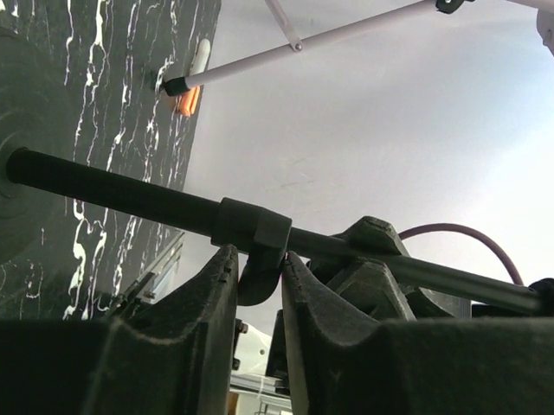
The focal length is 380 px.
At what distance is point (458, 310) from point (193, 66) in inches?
17.89

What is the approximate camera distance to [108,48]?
0.894 feet

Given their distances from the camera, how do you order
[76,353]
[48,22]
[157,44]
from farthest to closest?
[157,44] → [48,22] → [76,353]

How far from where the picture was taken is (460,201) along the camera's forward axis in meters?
0.73

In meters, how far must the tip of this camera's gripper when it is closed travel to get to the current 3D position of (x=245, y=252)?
0.007

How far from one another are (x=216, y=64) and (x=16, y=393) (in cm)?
71.4

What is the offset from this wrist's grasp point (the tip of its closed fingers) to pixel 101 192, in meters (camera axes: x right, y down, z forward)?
(-0.066, -0.025, 0.005)

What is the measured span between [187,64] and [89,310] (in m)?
0.33

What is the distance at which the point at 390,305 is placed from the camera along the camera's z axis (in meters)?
0.17

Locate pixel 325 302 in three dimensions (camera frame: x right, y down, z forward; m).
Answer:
(0.011, 0.023, 0.090)

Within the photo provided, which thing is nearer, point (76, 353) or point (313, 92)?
point (76, 353)

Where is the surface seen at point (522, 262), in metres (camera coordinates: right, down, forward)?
(0.492, 0.110, 0.758)

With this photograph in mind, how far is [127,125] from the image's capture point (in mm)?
346

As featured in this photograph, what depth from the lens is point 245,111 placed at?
0.70m

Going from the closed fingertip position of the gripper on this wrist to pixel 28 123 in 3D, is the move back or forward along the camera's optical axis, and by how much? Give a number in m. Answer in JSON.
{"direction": "forward", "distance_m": 0.020}

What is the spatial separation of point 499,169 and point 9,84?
2.565ft

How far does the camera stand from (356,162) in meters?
0.72

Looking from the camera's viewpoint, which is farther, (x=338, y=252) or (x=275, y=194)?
(x=275, y=194)

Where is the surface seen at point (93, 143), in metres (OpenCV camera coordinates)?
(-0.143, -0.049, 0.285)

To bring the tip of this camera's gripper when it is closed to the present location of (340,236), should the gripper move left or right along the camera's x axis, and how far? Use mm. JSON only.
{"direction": "right", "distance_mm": 36}

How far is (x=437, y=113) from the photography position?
70.2cm

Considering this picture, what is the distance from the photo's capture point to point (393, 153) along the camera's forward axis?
71.7cm

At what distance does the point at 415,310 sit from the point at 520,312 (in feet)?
0.19

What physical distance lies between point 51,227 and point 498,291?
10.53 inches

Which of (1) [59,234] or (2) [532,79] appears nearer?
(1) [59,234]

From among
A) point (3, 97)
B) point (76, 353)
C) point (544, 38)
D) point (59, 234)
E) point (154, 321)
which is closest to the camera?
point (76, 353)

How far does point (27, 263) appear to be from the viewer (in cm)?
23.2
